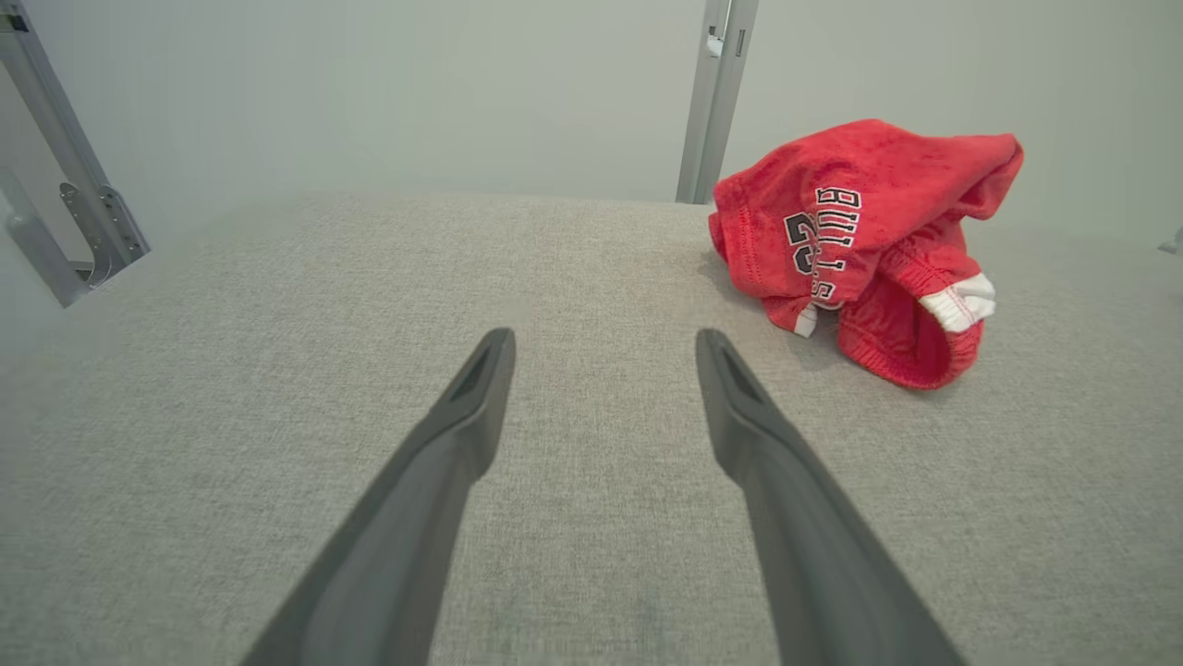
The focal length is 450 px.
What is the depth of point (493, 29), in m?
0.625
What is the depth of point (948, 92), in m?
0.680
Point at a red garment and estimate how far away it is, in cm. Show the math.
Position in the image: (835, 223)
Edge pixels: (838, 330), (879, 120)
Apparent size = sqrt((879 - 838)^2 + (330 - 120)^2) = 214 px
True size: about 11.3 cm
Distance = focal length * true size / apparent size = 450 * 11.3 / 214 = 23.8 cm
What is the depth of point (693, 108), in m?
0.694
